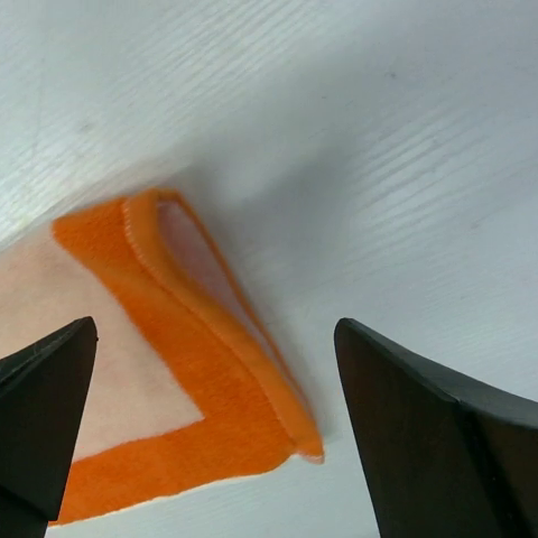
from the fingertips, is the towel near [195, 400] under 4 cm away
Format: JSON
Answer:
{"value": false}
